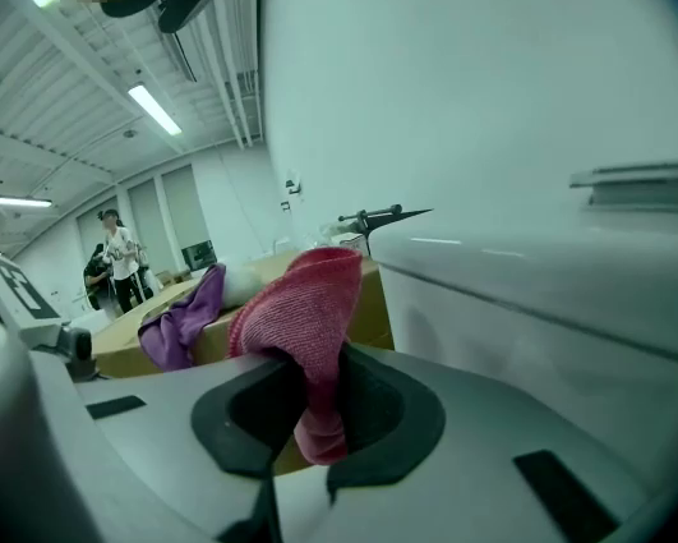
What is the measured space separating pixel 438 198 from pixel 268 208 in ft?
12.188

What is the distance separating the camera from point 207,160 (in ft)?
9.583

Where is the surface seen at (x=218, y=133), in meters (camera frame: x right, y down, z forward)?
(-2.261, -2.559, 2.680)

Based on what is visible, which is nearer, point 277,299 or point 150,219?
point 277,299

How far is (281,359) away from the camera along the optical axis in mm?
86

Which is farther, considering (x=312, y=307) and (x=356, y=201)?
(x=356, y=201)

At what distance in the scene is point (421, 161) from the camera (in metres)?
0.322

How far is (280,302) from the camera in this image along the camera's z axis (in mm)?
93

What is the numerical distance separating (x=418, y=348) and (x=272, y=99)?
2.193m

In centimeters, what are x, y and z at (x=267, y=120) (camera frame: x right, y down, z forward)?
(-95.9, -203.6, 204.3)

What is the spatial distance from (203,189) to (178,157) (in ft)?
3.074

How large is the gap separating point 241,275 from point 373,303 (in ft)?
0.758

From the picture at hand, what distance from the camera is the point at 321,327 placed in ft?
0.298

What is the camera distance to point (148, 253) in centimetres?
283.8

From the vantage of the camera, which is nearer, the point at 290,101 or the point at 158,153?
the point at 290,101

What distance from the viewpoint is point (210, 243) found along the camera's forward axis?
3.290 metres

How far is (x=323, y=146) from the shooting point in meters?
0.733

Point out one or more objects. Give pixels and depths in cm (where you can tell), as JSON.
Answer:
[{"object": "pink cloth", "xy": [301, 307], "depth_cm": 9.2}, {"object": "tank", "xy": [557, 294]}]
